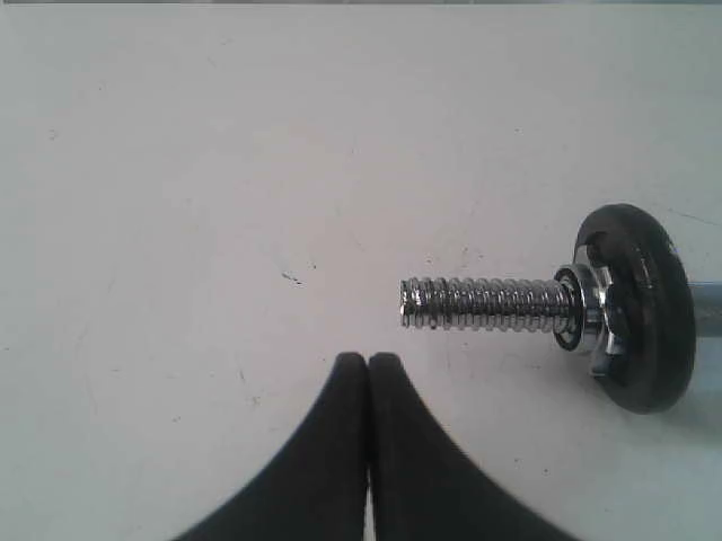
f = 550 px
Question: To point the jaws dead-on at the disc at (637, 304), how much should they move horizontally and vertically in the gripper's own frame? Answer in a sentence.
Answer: Aligning the claw with the disc at (637, 304) in the gripper's own frame takes 11.0 cm to the right and 2.9 cm down.

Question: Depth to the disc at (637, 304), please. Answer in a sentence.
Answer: Looking through the camera, the disc at (637, 304) is about 22.4 cm away.

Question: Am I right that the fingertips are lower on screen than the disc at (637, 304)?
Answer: Yes.

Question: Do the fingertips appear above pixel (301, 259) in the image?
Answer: No.

